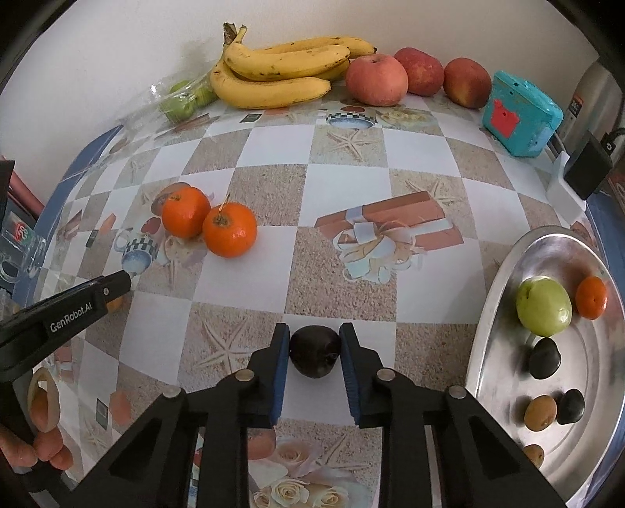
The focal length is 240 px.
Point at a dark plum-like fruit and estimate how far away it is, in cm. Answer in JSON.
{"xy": [315, 352], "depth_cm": 11.0}
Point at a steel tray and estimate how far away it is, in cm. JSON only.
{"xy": [492, 313], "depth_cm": 9.4}
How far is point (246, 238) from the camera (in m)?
0.144
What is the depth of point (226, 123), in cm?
23.6
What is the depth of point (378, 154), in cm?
18.5
